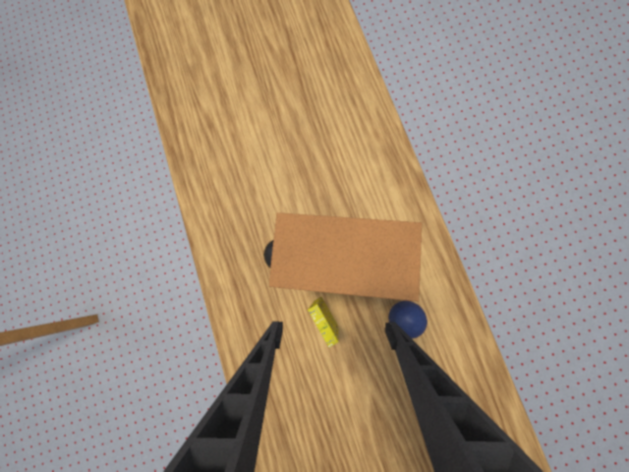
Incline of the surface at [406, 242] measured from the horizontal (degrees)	0
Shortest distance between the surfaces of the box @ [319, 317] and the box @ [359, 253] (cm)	3.1
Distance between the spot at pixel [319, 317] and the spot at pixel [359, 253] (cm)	16.9
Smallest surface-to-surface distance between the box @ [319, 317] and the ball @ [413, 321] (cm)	9.4
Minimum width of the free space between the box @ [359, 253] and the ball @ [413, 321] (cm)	3.8
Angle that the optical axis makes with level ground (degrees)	81
